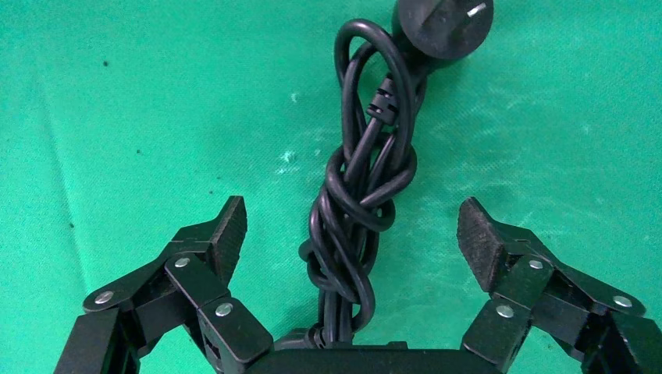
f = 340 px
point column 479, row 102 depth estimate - 16 centimeters
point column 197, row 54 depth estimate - 18 centimeters
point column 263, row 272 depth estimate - 20 centimeters
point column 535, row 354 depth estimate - 19 centimeters
